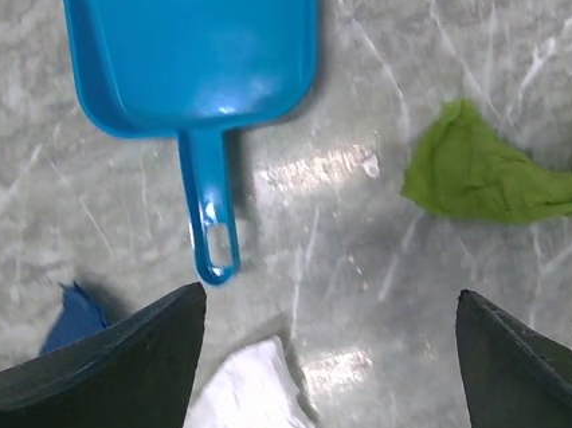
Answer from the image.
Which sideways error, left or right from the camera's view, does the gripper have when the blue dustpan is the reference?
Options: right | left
right
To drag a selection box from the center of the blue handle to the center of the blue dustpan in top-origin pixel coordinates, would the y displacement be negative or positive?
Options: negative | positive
negative
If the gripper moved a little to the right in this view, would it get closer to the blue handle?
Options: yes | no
no
